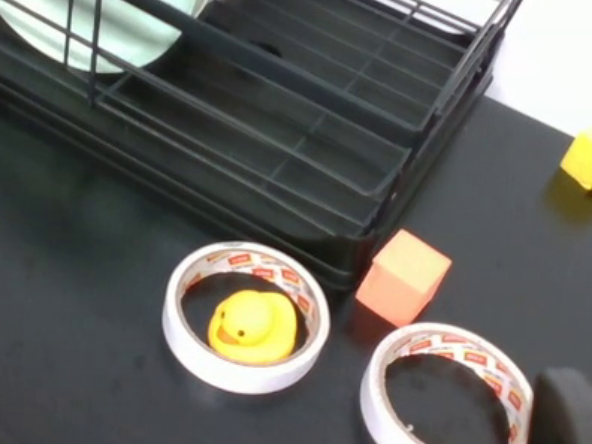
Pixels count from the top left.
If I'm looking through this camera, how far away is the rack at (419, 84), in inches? About 28.5 inches.
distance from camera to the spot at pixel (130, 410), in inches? About 18.5 inches.
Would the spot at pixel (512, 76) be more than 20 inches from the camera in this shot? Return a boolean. True
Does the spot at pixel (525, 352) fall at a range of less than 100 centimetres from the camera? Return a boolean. True
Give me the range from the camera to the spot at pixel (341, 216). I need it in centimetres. About 55.8 centimetres.
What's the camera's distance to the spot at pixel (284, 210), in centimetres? About 58.3 centimetres.
